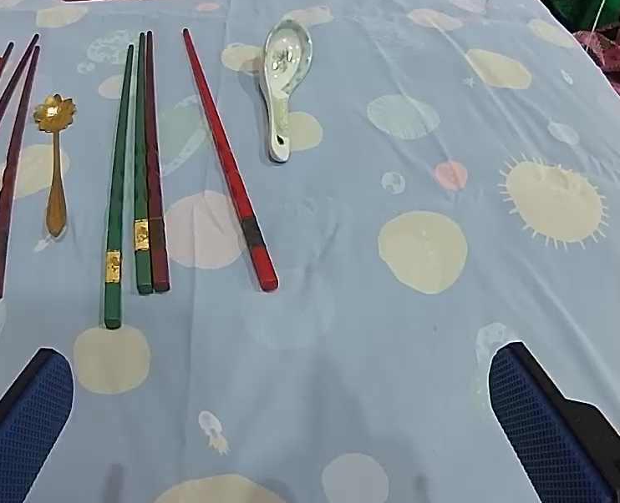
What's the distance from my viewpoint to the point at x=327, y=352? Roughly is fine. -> 21 centimeters.
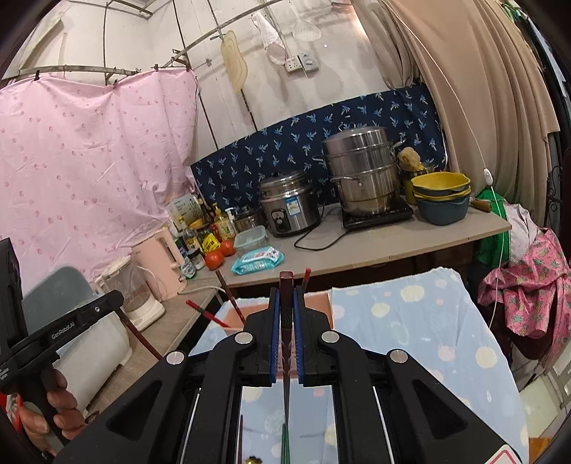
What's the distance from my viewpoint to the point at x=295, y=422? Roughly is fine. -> 27 centimeters.
